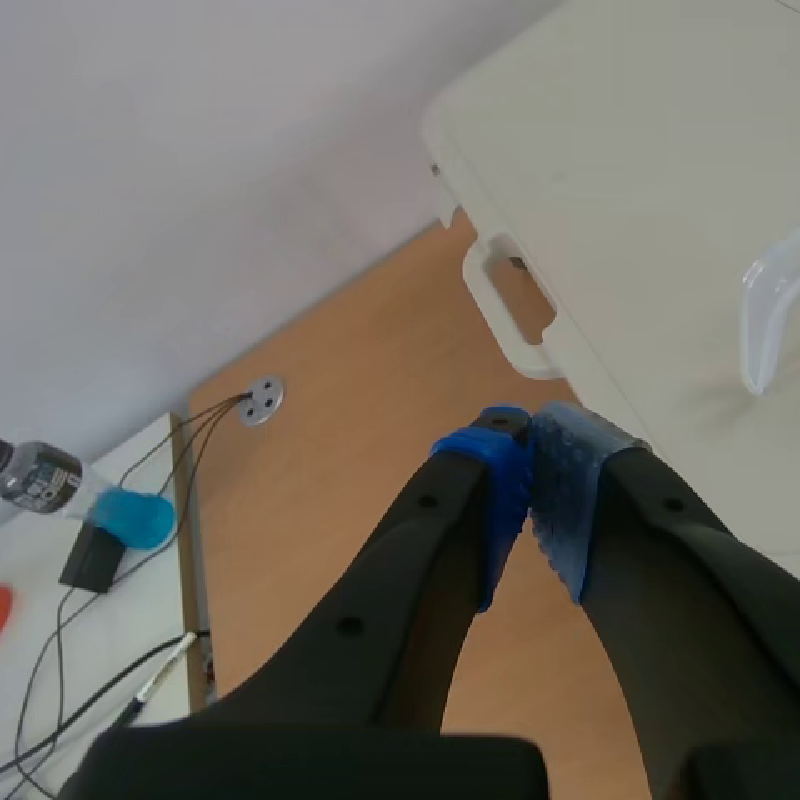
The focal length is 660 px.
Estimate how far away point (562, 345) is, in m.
0.406
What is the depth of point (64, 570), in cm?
77.7
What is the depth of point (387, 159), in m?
0.790
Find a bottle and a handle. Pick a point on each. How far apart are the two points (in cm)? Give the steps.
Bottle: at (42, 479), depth ≈ 66.7 cm
Handle: at (530, 362), depth ≈ 42.6 cm
Difference across the image ≈ 49.0 cm
Depth difference = 66.7 - 42.6 = 24.1 cm
Total distance = √(difference across the image² + depth difference²) = √(49.0² + 24.1²) = 54.6 cm
